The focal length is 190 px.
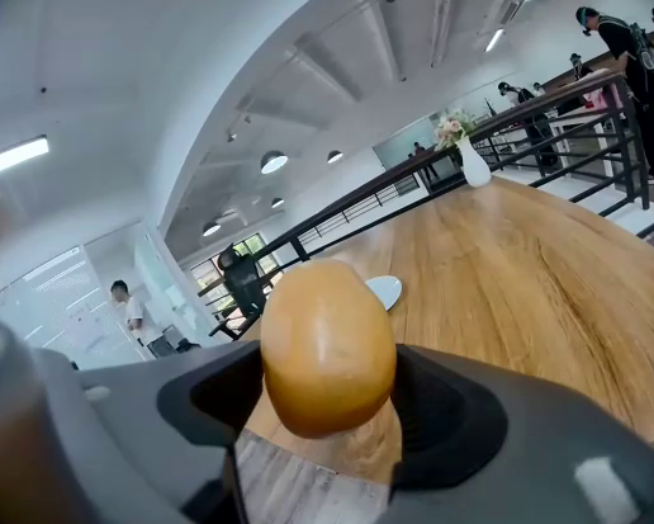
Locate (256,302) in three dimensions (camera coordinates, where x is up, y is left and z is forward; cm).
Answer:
(-34.3, 58.6, 153.4)

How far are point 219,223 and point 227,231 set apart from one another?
1.711 feet

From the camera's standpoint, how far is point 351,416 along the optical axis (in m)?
0.065

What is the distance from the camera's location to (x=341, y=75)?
3.298m

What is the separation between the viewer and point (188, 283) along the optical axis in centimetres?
248.1

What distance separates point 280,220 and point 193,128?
5371 mm

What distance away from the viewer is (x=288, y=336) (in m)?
0.073

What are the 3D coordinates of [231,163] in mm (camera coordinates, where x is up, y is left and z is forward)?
(2528, 2476, 4260)

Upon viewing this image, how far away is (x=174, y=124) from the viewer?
1.360 metres

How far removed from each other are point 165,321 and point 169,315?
164 millimetres

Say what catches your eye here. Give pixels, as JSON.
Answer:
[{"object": "small white plate", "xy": [383, 293]}]

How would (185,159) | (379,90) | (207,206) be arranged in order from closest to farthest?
(185,159), (379,90), (207,206)

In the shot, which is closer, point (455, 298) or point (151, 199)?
point (455, 298)

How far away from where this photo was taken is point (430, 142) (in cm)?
464.5

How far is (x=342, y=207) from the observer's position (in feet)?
3.721

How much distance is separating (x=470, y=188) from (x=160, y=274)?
382.7 cm

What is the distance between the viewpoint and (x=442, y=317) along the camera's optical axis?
0.263 meters

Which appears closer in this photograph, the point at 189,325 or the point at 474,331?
the point at 474,331
